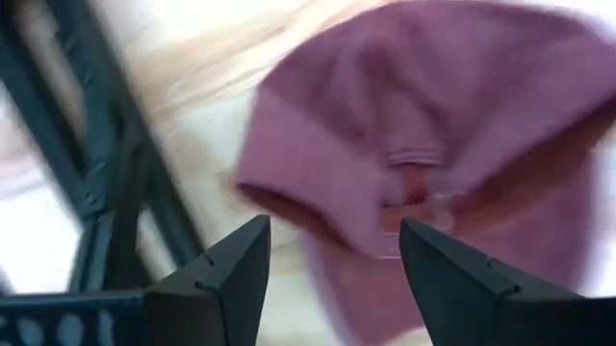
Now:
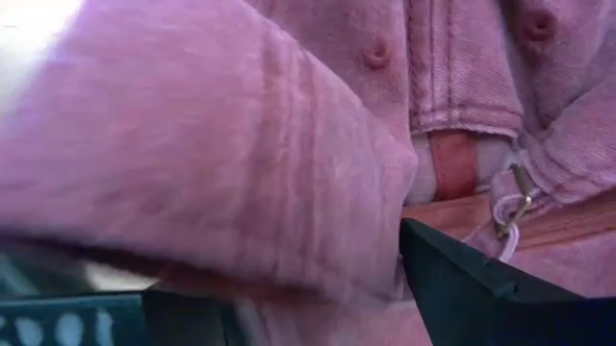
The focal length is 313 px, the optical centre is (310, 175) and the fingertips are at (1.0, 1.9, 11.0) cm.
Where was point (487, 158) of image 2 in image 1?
[427, 178]
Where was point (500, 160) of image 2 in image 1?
[435, 178]
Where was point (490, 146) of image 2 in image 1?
[428, 172]
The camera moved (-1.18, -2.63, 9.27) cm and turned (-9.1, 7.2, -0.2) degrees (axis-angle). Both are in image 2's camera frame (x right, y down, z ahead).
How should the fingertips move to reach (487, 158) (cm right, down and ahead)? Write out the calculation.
Match in image 1: (427, 178)
Lens distortion: small
With the camera's turn undone = (427, 178) rotated by (9.1, -7.2, 0.2) degrees = (385, 129)
Shift in x = 385 - 487 = -102 px
Pixels from centre = 385 - 310 = 75 px
Depth = (focal length · move right - pixels from centre · move ahead) / shift = (313 · (-1.18) - 75 · 9.27) / (-102) = (-369.34 - 695.25) / (-102) = -1064.59 / (-102) = 10.4 cm
Right of the camera = (x - centre x) · depth / focal length = (487 - 310) · 10.4 / 313 = 5.9 cm
Down from the camera = (y - centre y) · depth / focal length = (158 - 175) · 10.4 / 313 = -0.6 cm
From the fingertips = (right, down, depth) - fingertips = (5.9, -0.6, 10.4) - (1.0, 1.9, 11.0) = (4.9, -2.5, -0.6) cm
Is that point where the fingertips would close? no
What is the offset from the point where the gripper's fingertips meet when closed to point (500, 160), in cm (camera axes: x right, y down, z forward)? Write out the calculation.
Match in image 1: (435, 178)
Lens distortion: small
With the camera's turn undone = (435, 178) rotated by (9.1, -7.2, 0.2) degrees = (392, 129)
Shift in x = 392 - 500 = -108 px
Pixels from centre = 392 - 310 = 82 px
Depth = (focal length · move right - pixels from centre · move ahead) / shift = (313 · (-1.18) - 82 · 9.27) / (-108) = (-369.34 - 760.14) / (-108) = -1129.48 / (-108) = 10.5 cm
Right of the camera = (x - centre x) · depth / focal length = (500 - 310) · 10.5 / 313 = 6.4 cm
Down from the camera = (y - centre y) · depth / focal length = (160 - 175) · 10.5 / 313 = -0.5 cm
From the fingertips = (right, down, depth) - fingertips = (6.4, -0.5, 10.5) - (1.0, 1.9, 11.0) = (5.4, -2.4, -0.5) cm
Is that point where the fingertips would close? no
